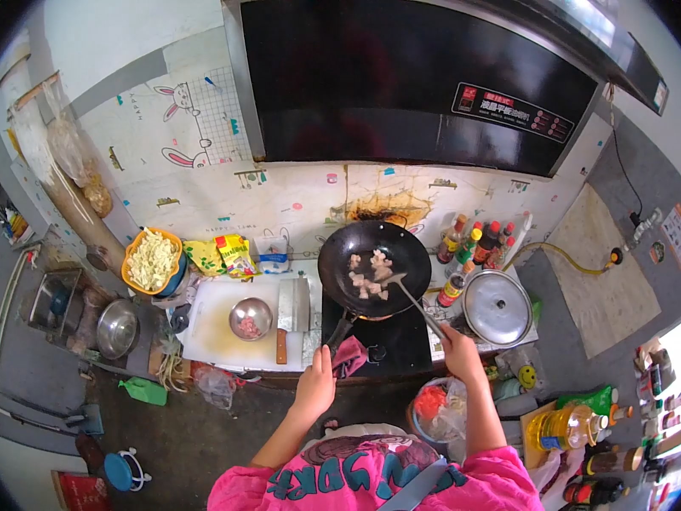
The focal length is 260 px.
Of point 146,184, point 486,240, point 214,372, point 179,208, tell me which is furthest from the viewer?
point 214,372

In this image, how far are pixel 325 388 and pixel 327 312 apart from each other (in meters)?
0.358

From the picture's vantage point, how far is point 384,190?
2.518ft

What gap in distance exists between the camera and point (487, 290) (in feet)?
2.655

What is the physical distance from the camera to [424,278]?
667mm

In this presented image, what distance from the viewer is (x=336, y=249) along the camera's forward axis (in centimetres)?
78.3

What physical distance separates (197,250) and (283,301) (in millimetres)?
372

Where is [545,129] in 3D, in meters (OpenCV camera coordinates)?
(0.540, -0.345, 0.478)

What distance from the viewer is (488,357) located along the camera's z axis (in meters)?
1.110

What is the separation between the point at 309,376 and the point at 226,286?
0.588 meters

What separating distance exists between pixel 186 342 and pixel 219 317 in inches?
6.92

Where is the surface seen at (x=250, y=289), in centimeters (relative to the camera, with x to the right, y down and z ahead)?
(-32.6, 12.2, 90.9)

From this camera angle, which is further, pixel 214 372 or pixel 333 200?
pixel 214 372

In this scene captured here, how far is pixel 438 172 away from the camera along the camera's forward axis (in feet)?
2.338

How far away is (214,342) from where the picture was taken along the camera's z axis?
811mm

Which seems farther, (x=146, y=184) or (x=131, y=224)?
(x=131, y=224)

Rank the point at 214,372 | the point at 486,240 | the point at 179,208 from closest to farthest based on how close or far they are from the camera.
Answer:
1. the point at 179,208
2. the point at 486,240
3. the point at 214,372

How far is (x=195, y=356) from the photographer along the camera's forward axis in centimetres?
78.6

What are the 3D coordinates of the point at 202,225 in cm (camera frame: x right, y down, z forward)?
(-48.0, -10.9, 82.5)

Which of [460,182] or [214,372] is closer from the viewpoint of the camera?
[460,182]

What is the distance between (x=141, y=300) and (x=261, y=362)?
3.572 feet

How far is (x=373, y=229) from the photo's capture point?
825 mm

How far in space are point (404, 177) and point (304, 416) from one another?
0.661m
